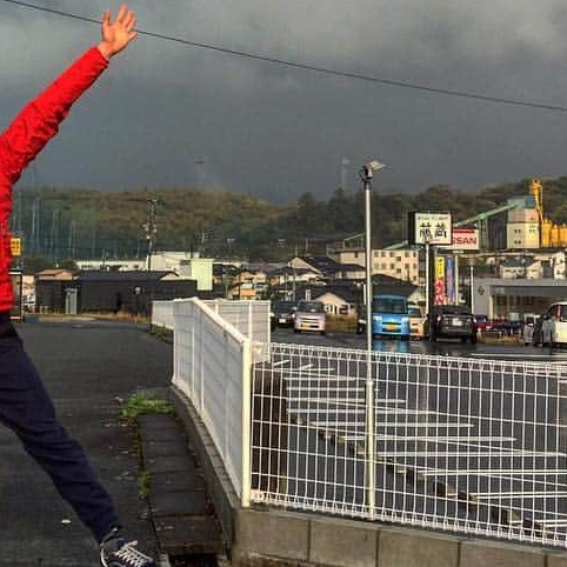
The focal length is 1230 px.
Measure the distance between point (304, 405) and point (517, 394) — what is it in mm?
1200

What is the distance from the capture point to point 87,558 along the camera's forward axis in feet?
21.2

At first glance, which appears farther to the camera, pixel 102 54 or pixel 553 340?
pixel 553 340

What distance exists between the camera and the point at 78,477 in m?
4.76

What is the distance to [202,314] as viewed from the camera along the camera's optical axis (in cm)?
1038

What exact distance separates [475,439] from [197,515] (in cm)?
192

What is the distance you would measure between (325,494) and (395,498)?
14.0 inches

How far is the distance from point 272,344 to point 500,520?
1.47 meters

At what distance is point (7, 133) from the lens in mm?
4626

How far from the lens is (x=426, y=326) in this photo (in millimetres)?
51136

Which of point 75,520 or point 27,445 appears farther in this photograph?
point 75,520

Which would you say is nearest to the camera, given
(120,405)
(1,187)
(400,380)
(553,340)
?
(1,187)

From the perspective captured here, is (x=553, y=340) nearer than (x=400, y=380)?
No

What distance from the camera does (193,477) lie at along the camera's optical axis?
27.7 ft

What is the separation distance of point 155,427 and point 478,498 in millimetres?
5582

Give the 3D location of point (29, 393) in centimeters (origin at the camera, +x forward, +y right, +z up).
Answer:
(466, -94, -40)

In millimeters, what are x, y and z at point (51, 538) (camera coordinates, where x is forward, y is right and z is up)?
(6907, -1265, -1375)

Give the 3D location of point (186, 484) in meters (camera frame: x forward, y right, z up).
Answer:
(8.18, -0.63, -1.29)

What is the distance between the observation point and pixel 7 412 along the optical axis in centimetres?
469

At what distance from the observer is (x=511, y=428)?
19.2 ft

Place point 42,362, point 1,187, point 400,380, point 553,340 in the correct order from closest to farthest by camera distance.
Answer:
point 1,187 < point 400,380 < point 42,362 < point 553,340

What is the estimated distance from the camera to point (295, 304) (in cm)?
6289

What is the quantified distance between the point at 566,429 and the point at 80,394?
1072cm
